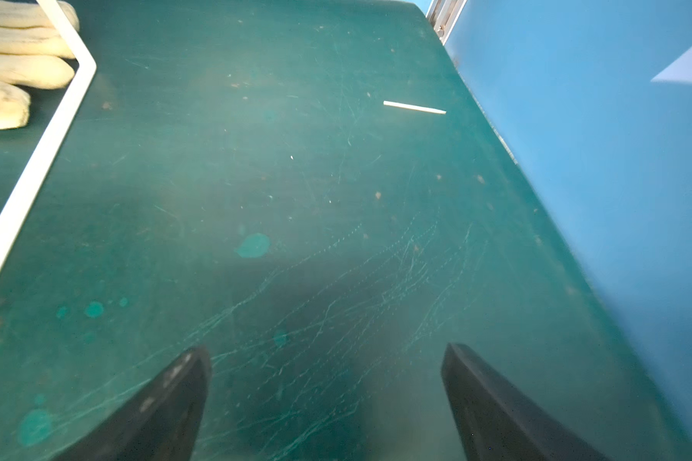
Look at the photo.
Query: Left or right of the claw is the thin stick @ (413, 107)?
Result: right
Query: How far ahead of the fingertips is the thin stick @ (413, 107), measured along the gripper's pointing direction in inches? Roughly is fine. Digits only.
Result: 8
